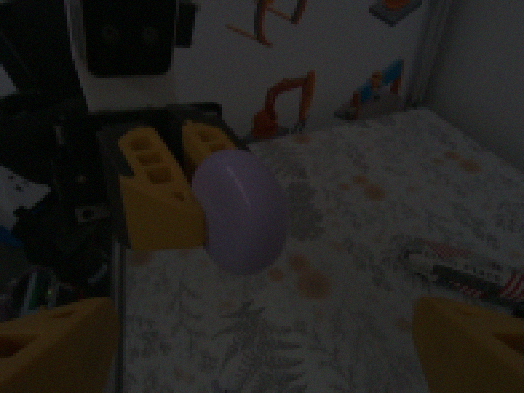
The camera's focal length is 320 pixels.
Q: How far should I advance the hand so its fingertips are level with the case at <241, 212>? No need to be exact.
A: 0.03 metres more.
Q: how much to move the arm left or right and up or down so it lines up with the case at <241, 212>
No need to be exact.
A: It needs 0.01 metres left and 0.02 metres up.
